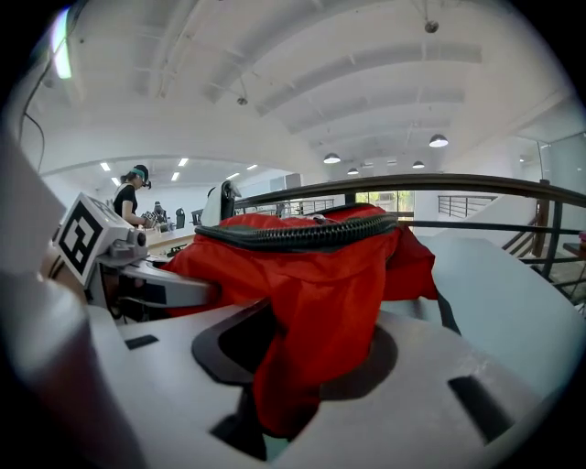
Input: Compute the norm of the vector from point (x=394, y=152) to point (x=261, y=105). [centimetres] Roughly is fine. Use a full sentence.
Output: The segment joining point (x=394, y=152) and point (x=261, y=105) has a length of 555 centimetres.
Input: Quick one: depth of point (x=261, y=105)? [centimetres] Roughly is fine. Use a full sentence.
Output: From where the picture was taken, point (x=261, y=105) is about 296 centimetres away.
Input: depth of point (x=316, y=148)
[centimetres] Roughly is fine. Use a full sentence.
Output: From where the picture was taken, point (x=316, y=148) is about 550 centimetres away.
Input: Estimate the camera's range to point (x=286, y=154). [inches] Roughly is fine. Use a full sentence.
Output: Point (x=286, y=154) lies at roughly 177 inches from the camera.
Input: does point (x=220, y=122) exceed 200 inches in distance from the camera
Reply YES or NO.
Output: NO.
